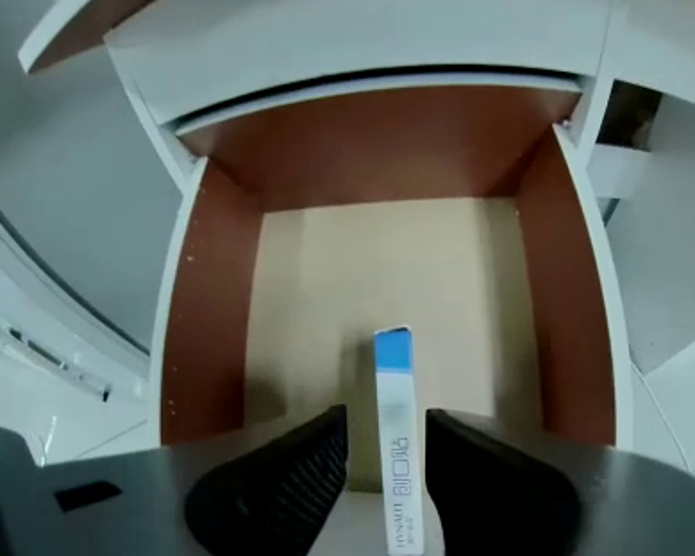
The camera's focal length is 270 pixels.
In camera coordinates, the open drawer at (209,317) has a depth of 22.0 cm.
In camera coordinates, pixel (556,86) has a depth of 10.9 cm.
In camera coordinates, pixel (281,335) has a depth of 26.7 cm.
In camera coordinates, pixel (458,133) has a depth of 16.5 cm.
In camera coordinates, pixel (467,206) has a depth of 24.9 cm.
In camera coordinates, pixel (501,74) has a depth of 11.7 cm.
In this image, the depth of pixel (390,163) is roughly 20.6 cm.
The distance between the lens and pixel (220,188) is 22.4 cm.
